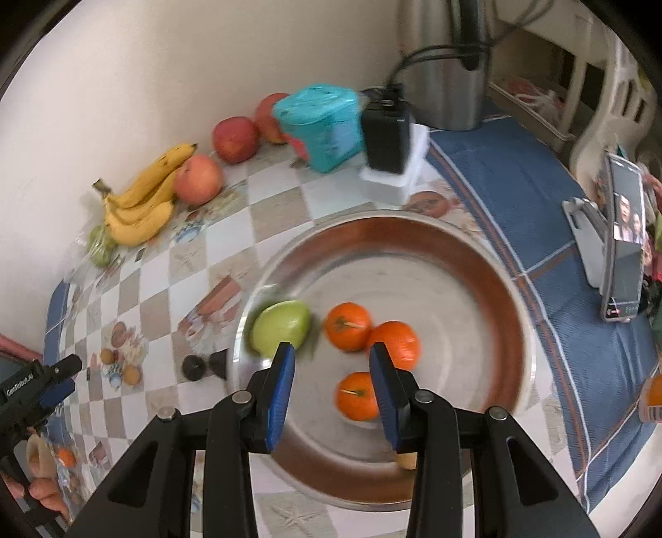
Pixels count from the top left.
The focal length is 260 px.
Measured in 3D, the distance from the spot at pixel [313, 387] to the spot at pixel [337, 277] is ten centimetres.
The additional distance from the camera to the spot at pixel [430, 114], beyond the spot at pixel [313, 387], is eight centimetres.
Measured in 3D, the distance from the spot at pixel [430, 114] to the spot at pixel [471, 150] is eight centimetres.
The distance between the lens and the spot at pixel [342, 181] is twenty-eight centimetres.
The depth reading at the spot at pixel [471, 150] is twenty-six centimetres.
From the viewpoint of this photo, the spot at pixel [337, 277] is twenty-three centimetres away.
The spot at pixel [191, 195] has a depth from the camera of twenty-nine centimetres.
